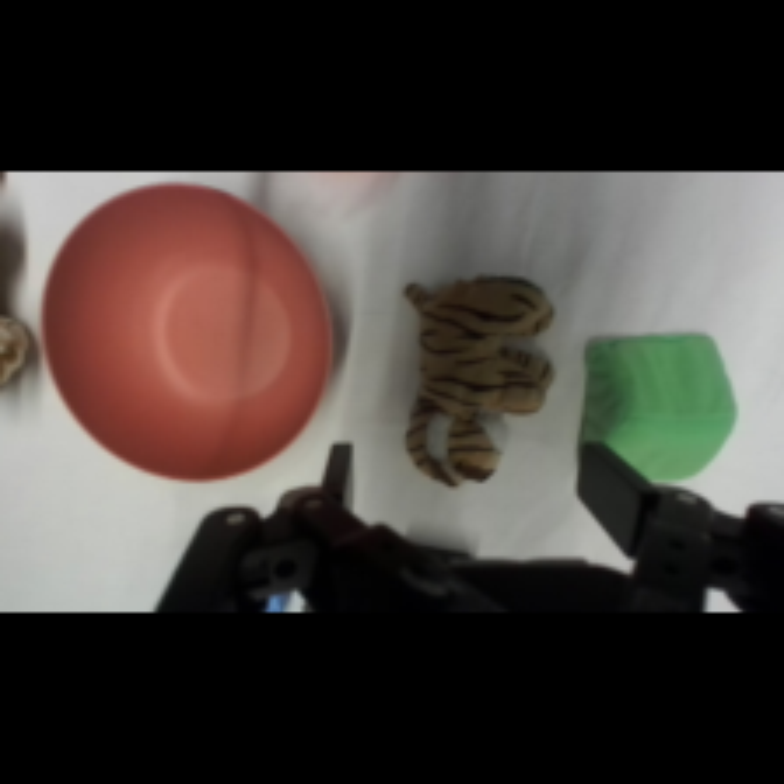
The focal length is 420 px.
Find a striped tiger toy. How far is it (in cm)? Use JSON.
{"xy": [477, 376], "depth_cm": 24.6}
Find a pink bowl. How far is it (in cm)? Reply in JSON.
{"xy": [187, 334], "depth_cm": 30.9}
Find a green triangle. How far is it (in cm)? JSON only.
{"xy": [656, 404], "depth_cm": 25.9}
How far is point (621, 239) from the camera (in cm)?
28.4
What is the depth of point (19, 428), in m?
0.334
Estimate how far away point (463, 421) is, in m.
0.264
